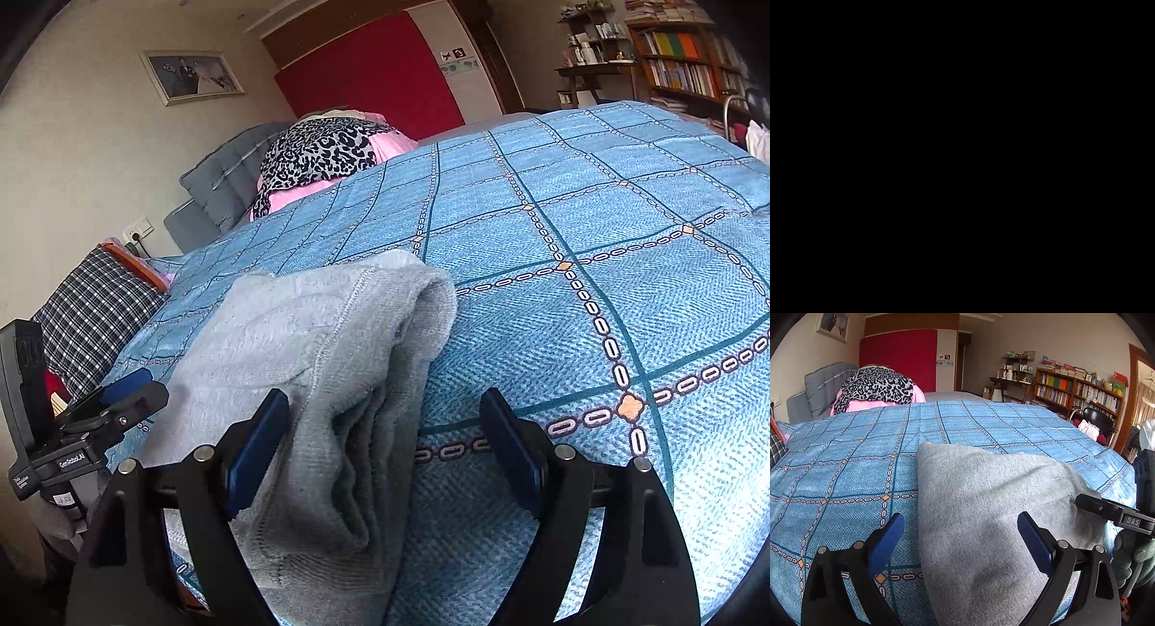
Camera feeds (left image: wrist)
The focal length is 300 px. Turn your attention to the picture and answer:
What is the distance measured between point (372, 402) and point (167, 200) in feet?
5.892

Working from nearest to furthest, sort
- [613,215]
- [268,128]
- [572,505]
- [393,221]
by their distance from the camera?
[572,505]
[613,215]
[393,221]
[268,128]

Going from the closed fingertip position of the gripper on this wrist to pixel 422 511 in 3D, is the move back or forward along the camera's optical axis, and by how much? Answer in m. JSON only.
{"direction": "back", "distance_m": 0.025}

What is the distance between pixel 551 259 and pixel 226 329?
0.811 feet

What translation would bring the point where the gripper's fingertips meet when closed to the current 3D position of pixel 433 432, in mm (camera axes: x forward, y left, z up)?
(2, -23, -18)

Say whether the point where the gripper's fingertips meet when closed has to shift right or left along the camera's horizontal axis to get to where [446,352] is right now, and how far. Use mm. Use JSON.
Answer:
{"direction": "right", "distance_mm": 36}

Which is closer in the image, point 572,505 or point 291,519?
point 572,505

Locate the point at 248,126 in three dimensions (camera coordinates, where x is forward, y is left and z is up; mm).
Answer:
(2111, 1220, 1741)

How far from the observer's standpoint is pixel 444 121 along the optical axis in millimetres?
2846

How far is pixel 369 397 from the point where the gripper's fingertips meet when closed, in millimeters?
16

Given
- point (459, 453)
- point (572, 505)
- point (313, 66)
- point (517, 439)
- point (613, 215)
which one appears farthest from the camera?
point (313, 66)

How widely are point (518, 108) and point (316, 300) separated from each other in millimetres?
5305

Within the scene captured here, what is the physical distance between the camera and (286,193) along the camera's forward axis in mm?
1108

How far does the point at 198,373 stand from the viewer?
0.180 metres

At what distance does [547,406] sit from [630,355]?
1.98 inches

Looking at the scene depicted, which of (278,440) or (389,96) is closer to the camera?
(278,440)

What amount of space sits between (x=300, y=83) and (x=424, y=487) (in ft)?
13.459

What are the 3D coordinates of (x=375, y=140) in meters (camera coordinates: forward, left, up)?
(1.004, 0.023, 0.675)

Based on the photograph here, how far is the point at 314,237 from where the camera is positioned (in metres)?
0.538

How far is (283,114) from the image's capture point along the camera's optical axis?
274.8cm

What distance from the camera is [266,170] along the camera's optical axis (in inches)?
58.17

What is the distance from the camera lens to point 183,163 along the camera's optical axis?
139.0 cm

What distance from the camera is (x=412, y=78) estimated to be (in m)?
2.579

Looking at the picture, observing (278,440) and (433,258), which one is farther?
(433,258)

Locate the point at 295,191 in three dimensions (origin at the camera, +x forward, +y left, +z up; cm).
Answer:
(109.9, 34.9, 50.6)

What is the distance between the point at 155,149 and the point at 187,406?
1.893 m

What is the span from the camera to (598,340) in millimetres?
118
